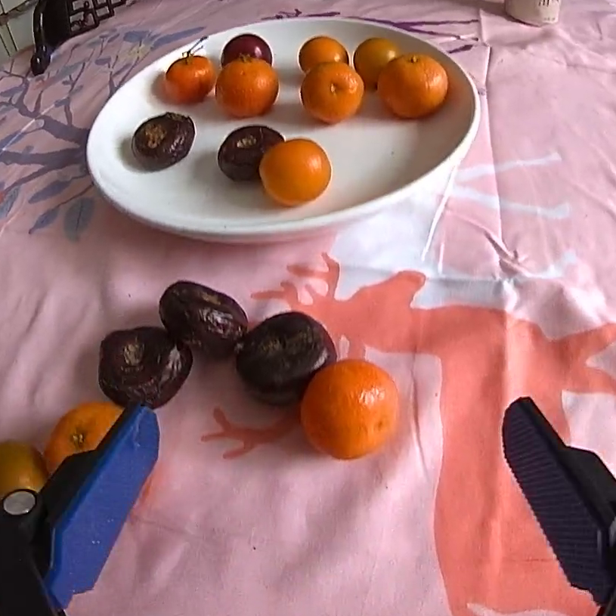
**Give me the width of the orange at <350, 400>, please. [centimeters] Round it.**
3 centimeters

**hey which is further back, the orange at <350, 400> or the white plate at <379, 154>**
The white plate

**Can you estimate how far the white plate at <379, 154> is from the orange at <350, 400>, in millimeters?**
170 millimeters

